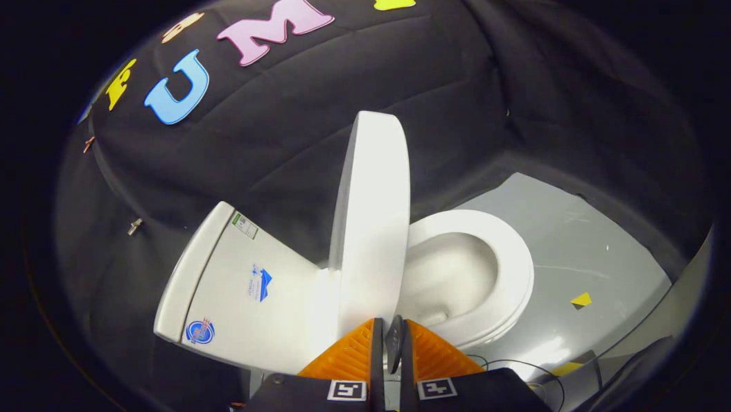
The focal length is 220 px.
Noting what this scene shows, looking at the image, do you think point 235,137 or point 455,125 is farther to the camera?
point 455,125

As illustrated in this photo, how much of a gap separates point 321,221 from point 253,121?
0.61 m

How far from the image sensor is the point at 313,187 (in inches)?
36.64

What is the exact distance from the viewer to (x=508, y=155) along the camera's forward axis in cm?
99.7

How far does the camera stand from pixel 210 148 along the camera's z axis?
2.295 feet

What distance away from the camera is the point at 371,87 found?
2.298 feet

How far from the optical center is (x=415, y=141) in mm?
886

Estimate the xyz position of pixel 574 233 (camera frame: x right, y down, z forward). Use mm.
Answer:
(813, 101, 573)

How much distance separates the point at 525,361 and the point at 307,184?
42.43 inches

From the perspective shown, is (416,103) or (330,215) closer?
(416,103)

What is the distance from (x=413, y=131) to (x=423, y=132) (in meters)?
0.04

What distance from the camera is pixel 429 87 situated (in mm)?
727

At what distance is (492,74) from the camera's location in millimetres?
688

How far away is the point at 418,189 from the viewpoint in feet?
3.46

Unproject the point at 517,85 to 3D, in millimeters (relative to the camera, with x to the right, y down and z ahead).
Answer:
(601, -599, 620)

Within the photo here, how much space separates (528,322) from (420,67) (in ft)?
3.50
